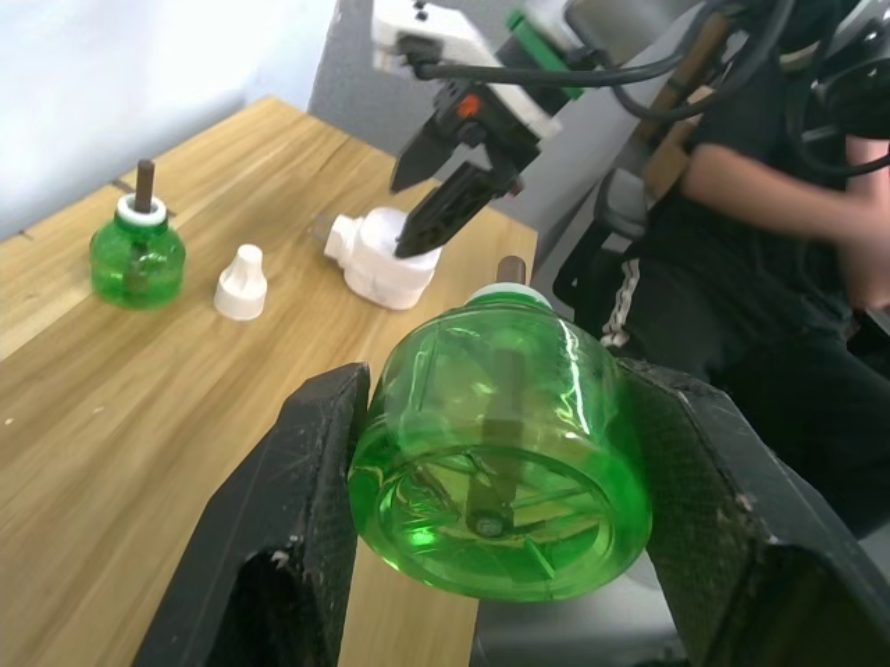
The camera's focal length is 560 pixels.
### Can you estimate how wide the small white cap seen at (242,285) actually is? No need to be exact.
24 mm.

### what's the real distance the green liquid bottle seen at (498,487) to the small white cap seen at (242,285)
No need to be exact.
244 mm.

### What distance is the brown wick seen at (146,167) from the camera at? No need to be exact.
241 mm.

